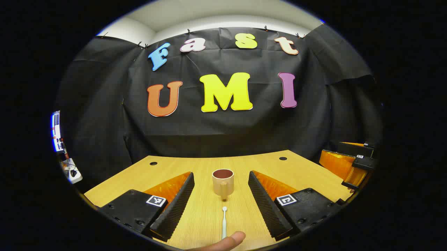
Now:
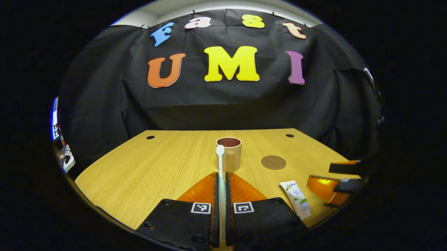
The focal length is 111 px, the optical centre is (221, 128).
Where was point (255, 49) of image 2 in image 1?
[247, 75]
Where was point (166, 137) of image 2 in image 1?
[168, 164]
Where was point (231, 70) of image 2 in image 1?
[226, 100]
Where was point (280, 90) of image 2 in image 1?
[273, 116]
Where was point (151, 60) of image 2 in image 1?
[150, 87]
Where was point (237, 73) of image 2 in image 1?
[232, 103]
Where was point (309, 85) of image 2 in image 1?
[301, 106]
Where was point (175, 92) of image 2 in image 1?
[174, 122]
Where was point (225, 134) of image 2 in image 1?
[222, 161]
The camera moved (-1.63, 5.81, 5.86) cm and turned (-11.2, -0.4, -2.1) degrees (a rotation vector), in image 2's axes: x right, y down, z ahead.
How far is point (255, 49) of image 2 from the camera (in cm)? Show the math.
In image 1: (247, 75)
Lens distortion: too large to triangulate
Estimated depth ≈ 54.2 cm
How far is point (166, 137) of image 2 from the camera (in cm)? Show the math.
In image 1: (168, 164)
Lens distortion: too large to triangulate
Estimated depth ≈ 57.3 cm
